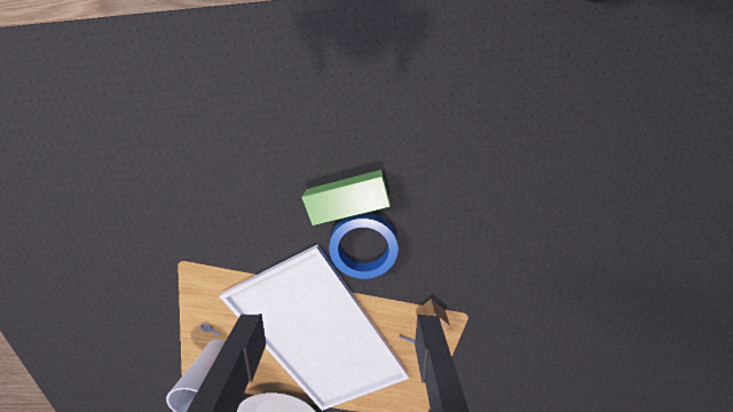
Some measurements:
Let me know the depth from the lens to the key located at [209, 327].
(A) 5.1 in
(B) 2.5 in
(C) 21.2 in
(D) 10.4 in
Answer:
(C)
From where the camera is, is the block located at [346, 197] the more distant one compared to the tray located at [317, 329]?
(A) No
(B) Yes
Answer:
(A)
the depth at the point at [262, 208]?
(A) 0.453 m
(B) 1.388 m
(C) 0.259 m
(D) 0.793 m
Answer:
(A)
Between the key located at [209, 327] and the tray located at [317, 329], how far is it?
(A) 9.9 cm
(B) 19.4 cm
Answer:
(B)
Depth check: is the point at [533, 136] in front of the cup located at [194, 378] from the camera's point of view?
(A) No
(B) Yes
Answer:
(B)
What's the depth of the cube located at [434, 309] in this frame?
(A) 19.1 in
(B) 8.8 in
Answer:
(A)
